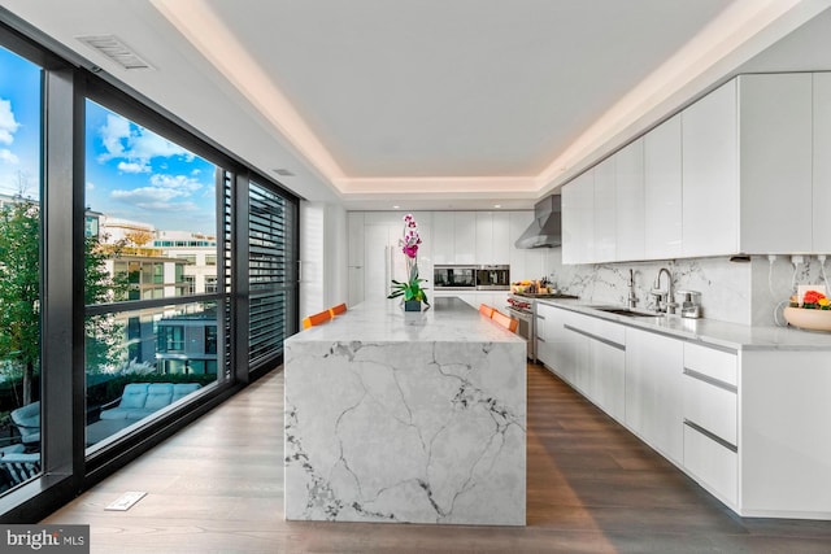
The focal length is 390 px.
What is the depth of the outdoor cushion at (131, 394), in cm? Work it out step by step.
Opposite edges: (118, 405), (148, 384)
Actual size: about 27.5 cm
Apparent size = sqrt((148 - 118)^2 + (405 - 384)^2) = 37 px
Depth = focal length * actual size / apparent size = 390 * 27.5 / 37 = 289.9 cm
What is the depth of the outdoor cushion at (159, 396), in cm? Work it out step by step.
Opposite edges: (153, 383), (153, 412)
Actual size: about 23.4 cm
Apparent size = 412 - 383 = 29 px
Depth = focal length * actual size / apparent size = 390 * 23.4 / 29 = 314.7 cm
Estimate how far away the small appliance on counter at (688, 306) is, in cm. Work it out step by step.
Opposite edges: (689, 290), (689, 318)
Actual size: about 20.6 cm
Apparent size = 318 - 290 = 28 px
Depth = focal length * actual size / apparent size = 390 * 20.6 / 28 = 286.9 cm
